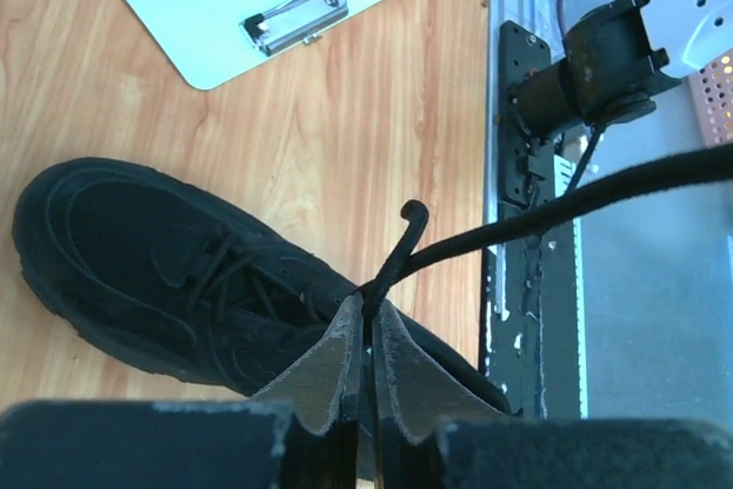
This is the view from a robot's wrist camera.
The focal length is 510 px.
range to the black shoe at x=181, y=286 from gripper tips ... 120 millimeters.
